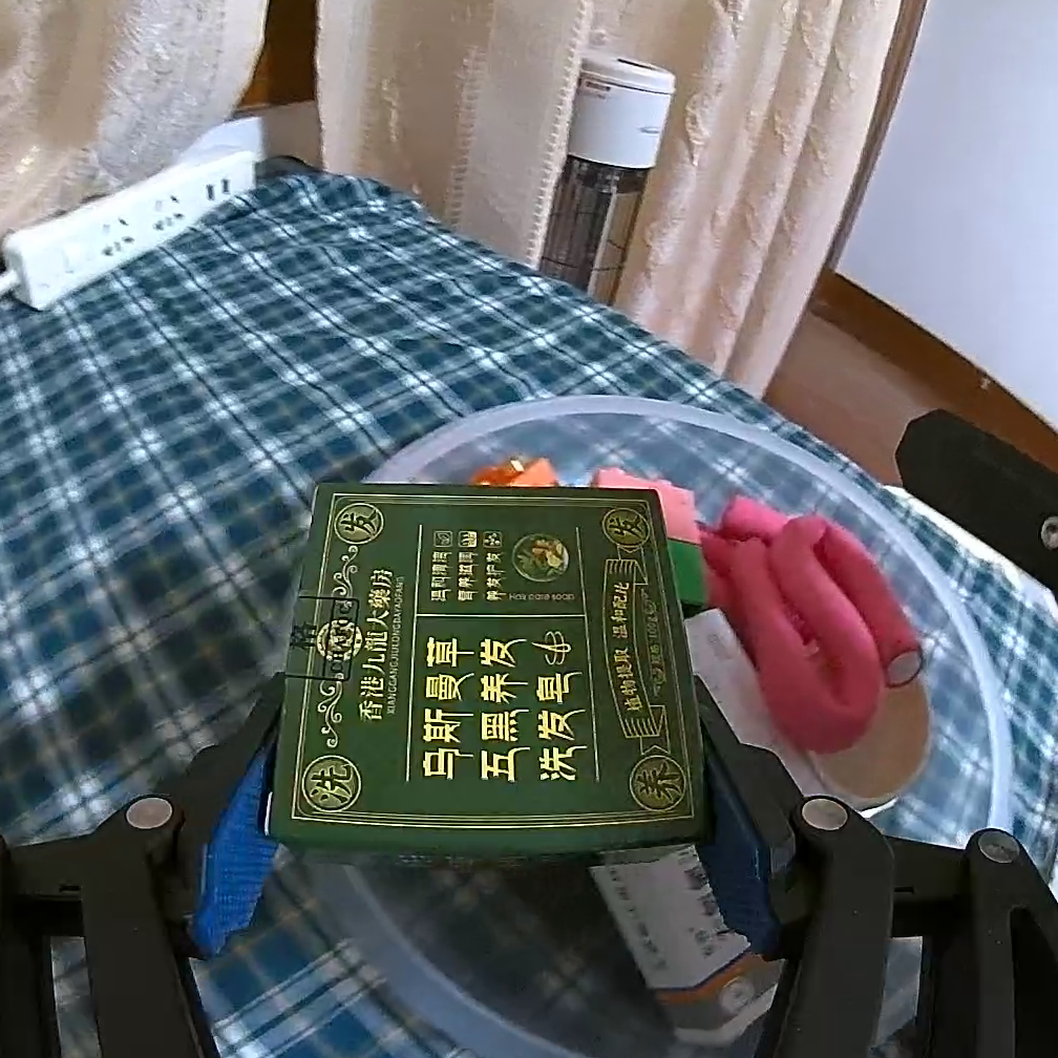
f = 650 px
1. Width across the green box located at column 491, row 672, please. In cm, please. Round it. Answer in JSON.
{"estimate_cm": 6}
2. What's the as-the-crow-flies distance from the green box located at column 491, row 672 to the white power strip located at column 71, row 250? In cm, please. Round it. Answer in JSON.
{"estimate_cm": 36}
